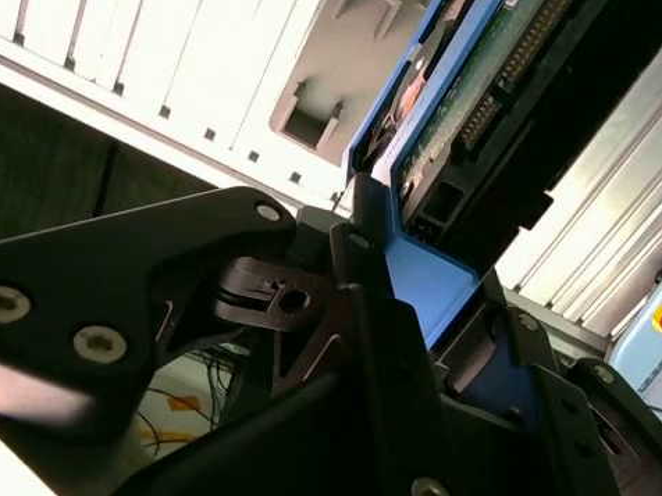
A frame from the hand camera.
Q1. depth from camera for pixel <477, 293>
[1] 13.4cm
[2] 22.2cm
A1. [1] 13.4cm

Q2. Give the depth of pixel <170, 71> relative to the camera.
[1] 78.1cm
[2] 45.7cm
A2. [2] 45.7cm

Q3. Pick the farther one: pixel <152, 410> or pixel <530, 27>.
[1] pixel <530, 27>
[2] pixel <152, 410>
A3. [2] pixel <152, 410>

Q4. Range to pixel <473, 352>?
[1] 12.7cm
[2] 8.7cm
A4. [1] 12.7cm

